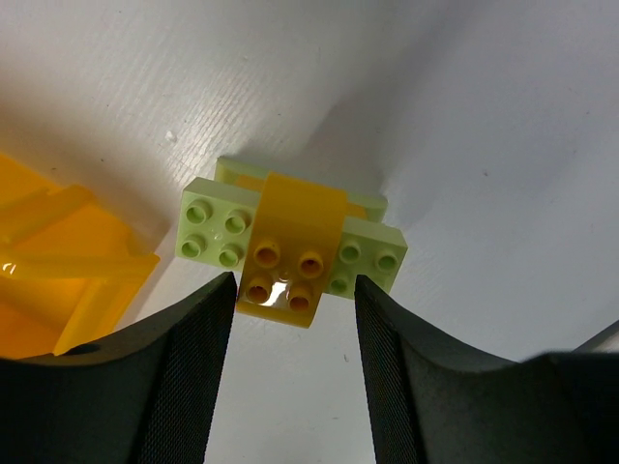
**Question:** What's the z-distance of the lime green studded brick seen at (218, 212) from the camera, in cm? Number only.
**Answer:** 15.1

**Question:** What's the z-distance of the yellow lego seen at (300, 213) from the camera, in cm? Number only.
**Answer:** 13.4

**Question:** Quick check: width of the yellow lego seen at (300, 213), in cm? Number only.
**Answer:** 3.0

**Question:** From the image, estimate how long the yellow lego seen at (300, 213) really is. Measure in cm. Number only.
**Answer:** 5.6

**Question:** If you measured straight from the lime green studded brick seen at (218, 212) to the yellow lego seen at (300, 213) with a ruler, what would you get, in cm? Number only.
**Answer:** 3.7

